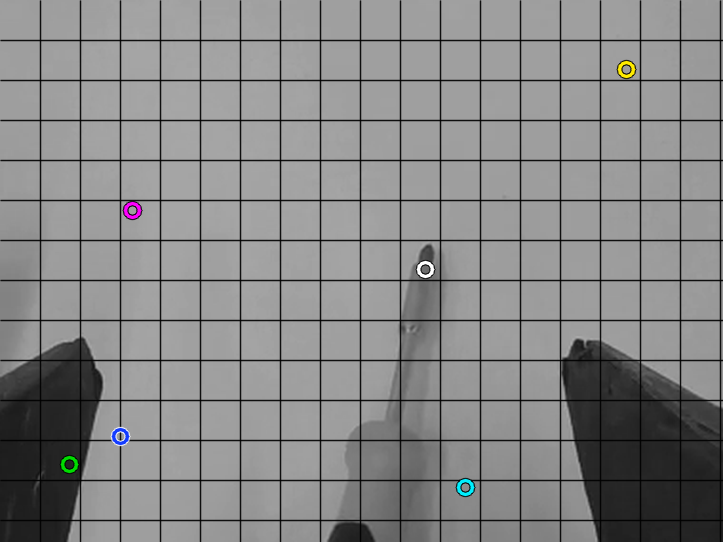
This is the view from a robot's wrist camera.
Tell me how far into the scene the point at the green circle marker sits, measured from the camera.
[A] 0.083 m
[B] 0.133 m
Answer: B
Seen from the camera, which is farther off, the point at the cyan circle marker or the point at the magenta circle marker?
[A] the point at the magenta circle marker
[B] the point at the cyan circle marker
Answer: A
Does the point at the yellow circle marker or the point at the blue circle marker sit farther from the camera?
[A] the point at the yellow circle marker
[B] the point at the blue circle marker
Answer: A
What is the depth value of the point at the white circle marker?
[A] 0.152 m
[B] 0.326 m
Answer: B
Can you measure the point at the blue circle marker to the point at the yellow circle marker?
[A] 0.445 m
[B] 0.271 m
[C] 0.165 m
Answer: B
